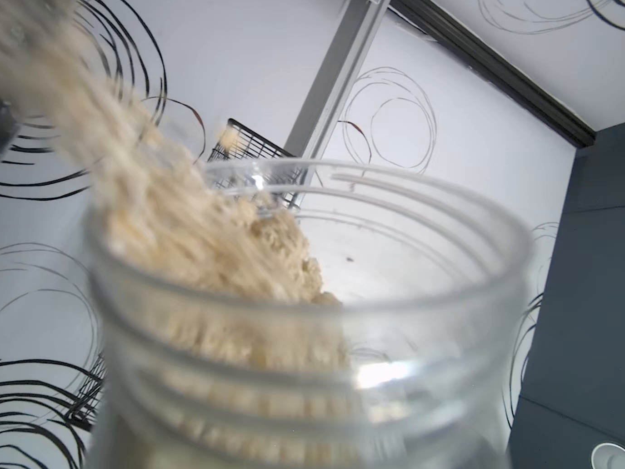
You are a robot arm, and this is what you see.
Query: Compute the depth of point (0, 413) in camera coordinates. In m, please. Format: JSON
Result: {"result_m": 0.351}
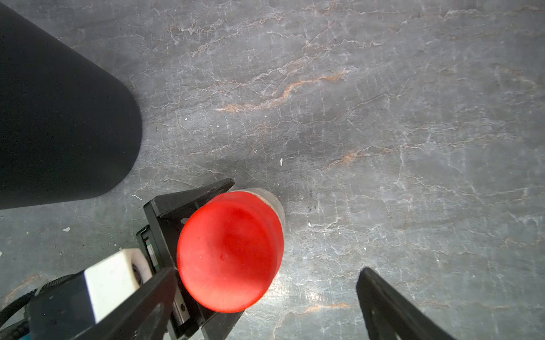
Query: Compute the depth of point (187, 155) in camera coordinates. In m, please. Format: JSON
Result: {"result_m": 0.262}
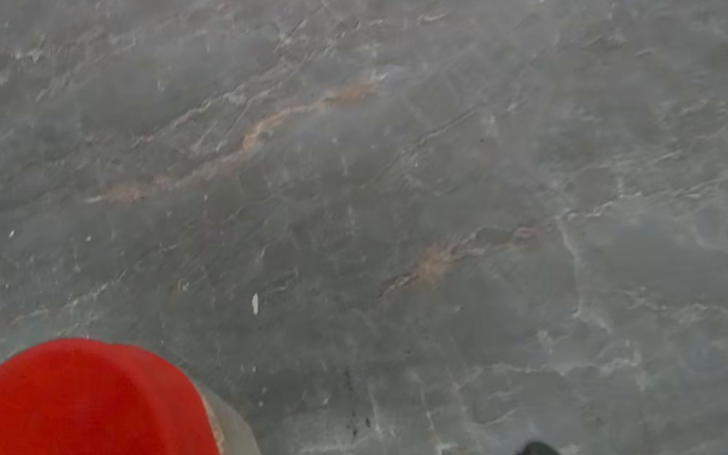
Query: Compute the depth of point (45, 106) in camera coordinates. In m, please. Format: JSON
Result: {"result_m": 0.317}
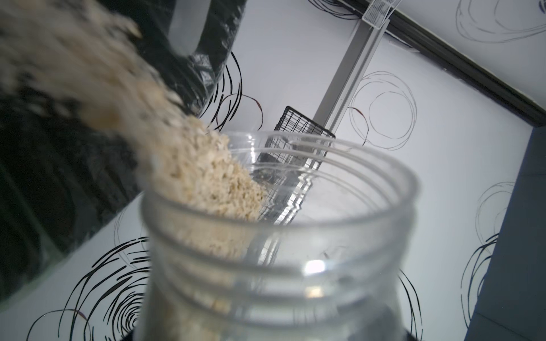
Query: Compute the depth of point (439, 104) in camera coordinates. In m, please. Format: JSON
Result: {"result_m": 0.535}
